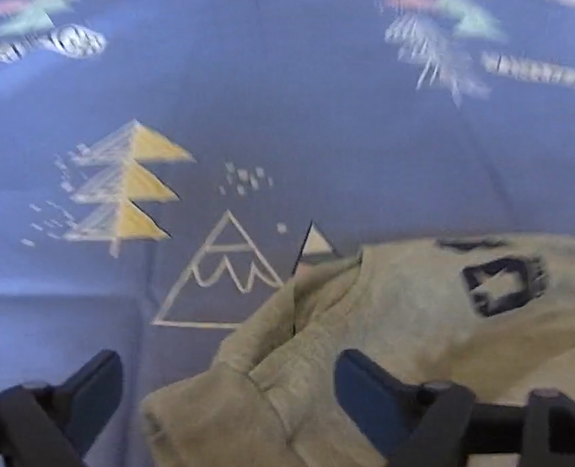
how far between point (70, 331) and point (411, 353)
Give it in mm. Leave out the unit. Answer: 179
So how far is point (180, 358) from point (403, 107), in mm? Leave out the unit. Answer: 303
Which is at a greater distance from the camera, point (180, 358) or point (96, 234)? Answer: point (96, 234)
Could you check which is nearer to the camera, point (411, 353) or point (403, 107)? Answer: point (411, 353)
Distance from point (182, 21) to point (96, 234), in mm? Leave out the unit. Answer: 335
How far away does point (333, 119) sit from the point where this was shot, in mm? Leave out the unit. Answer: 413
what is distance of point (70, 331) to the camera
Give it in mm. Leave out the unit. Answer: 252
what is distance of point (182, 21) to the camera
Give it in mm. Leave out the unit. Answer: 533
